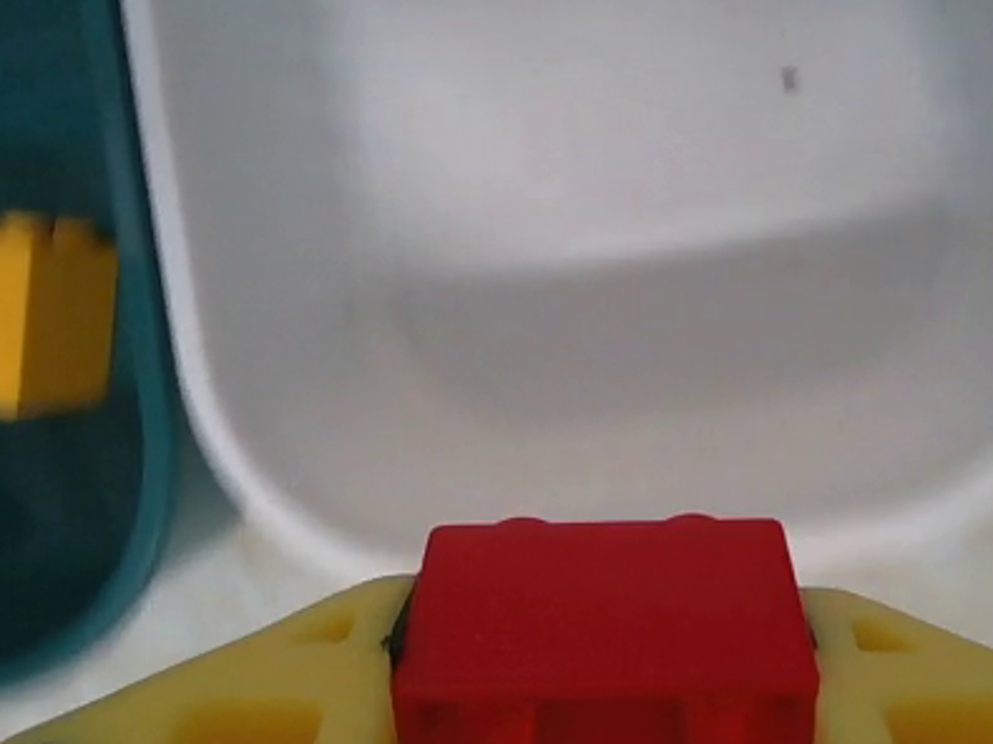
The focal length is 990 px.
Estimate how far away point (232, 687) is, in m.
0.070
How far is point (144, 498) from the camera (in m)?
0.180
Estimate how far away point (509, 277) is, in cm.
23.2
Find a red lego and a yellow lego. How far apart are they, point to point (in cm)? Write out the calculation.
Red lego: pixel (604, 662), depth ≈ 6.8 cm
Yellow lego: pixel (8, 315), depth ≈ 22.2 cm
Difference across the image ≈ 13.6 cm
Depth difference = 22.2 - 6.8 = 15.4 cm
Total distance = √(difference across the image² + depth difference²) = √(13.6² + 15.4²) = 20.5 cm
